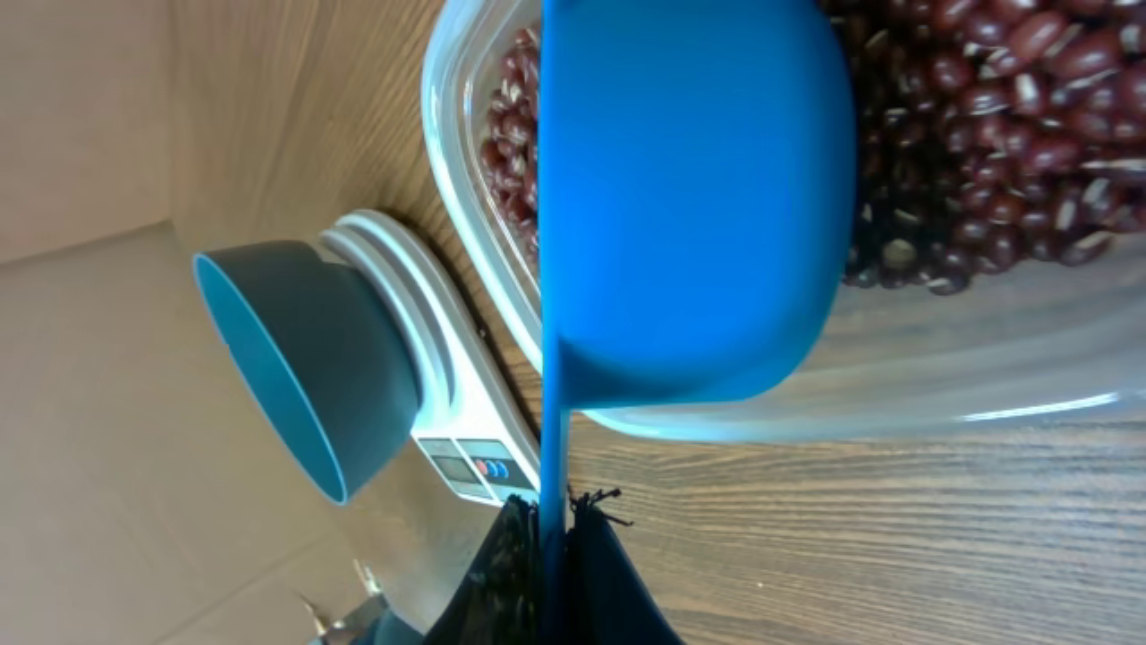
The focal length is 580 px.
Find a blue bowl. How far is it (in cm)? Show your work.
Position in the image: (308, 330)
Edges: (247, 245), (388, 457)
Size in the image = sqrt((388 - 247)^2 + (457 - 245)^2) = 255 px
Real size: about 13.6 cm
Distance = focal length * real size / size in the image = 580 * 13.6 / 255 = 30.9 cm
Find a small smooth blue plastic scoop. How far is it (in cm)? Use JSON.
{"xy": [699, 119], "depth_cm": 8.3}
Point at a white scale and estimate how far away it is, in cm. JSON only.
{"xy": [471, 432], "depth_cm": 36.5}
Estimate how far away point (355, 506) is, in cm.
86.8
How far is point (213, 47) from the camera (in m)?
0.454
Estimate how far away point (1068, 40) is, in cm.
8.5
